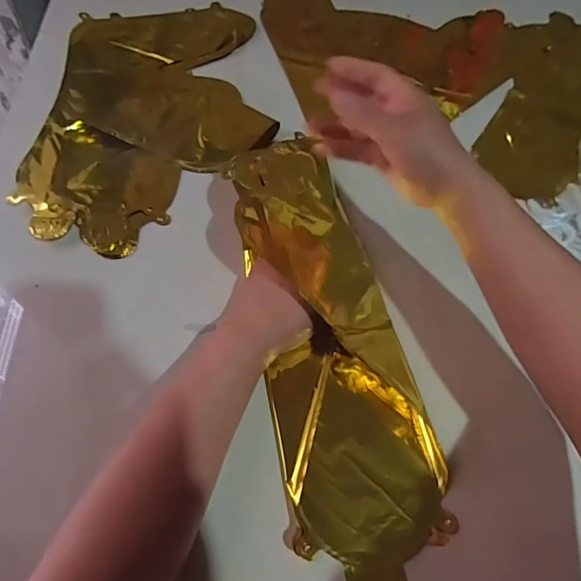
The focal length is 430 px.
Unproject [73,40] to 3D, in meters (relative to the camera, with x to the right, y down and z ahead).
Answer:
(-0.310, -0.357, 0.612)

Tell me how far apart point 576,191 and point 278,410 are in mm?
446

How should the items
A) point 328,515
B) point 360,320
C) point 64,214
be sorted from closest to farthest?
point 328,515, point 360,320, point 64,214

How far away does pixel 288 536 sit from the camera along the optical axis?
31.6cm

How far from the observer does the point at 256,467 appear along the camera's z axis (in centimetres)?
34.1

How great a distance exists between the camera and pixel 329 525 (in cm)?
32.1

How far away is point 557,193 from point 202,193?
427mm

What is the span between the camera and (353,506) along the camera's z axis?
0.330 meters

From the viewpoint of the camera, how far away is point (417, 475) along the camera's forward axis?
1.124 ft

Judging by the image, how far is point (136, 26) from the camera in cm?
63.8

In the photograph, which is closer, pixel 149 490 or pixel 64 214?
pixel 149 490

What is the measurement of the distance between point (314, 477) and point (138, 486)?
0.429ft

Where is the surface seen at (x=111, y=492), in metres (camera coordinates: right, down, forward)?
(-0.116, 0.131, 0.278)

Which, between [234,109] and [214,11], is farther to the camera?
[214,11]

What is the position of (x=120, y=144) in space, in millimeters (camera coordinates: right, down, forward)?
(-202, -173, 508)

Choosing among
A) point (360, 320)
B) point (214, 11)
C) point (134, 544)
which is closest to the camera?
point (134, 544)

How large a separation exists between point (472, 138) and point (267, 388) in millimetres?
439

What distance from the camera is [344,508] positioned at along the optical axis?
328 millimetres

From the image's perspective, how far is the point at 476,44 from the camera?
27.03 inches

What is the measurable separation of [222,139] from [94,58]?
246mm

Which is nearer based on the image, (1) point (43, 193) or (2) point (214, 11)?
(1) point (43, 193)

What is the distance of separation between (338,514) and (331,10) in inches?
29.35

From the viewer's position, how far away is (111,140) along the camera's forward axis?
51.1cm
